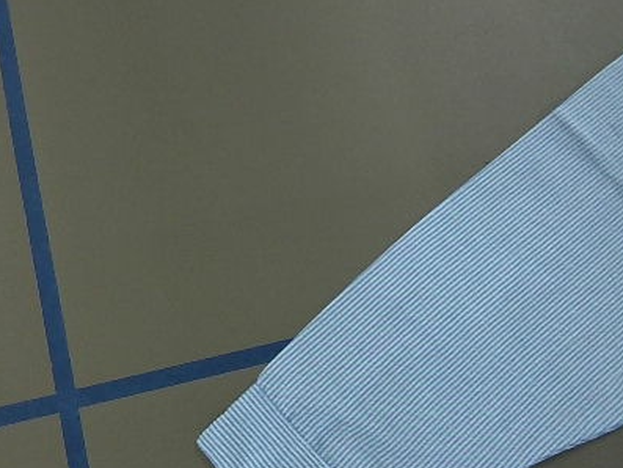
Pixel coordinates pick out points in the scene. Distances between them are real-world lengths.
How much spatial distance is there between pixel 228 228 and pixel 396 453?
0.493ft

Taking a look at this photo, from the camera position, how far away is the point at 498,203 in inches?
16.64

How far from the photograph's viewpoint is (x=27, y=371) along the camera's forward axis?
0.37 metres

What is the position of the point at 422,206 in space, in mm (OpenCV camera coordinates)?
(64, -16, 421)

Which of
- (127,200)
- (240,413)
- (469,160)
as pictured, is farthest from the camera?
(469,160)

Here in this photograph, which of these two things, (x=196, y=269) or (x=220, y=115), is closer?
(x=196, y=269)

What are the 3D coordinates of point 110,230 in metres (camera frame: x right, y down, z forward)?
(-0.110, -0.002, 0.398)

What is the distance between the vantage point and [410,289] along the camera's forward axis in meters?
0.40

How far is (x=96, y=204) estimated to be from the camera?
401mm

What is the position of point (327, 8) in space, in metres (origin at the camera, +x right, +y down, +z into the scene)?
(0.009, -0.136, 0.450)

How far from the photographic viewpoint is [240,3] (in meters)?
0.45

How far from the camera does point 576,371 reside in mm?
400

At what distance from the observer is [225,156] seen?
0.42 metres

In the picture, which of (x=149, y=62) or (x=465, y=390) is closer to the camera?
(x=465, y=390)

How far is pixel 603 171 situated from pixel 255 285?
0.706 feet

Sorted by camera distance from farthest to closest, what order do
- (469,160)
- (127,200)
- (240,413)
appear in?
(469,160) > (127,200) > (240,413)

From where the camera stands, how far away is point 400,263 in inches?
15.99

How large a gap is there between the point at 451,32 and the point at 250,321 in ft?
0.71

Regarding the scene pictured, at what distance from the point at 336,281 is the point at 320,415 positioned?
7.4 cm

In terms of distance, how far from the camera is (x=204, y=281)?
0.40 m

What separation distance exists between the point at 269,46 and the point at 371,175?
0.10 meters

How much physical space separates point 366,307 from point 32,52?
0.24 m
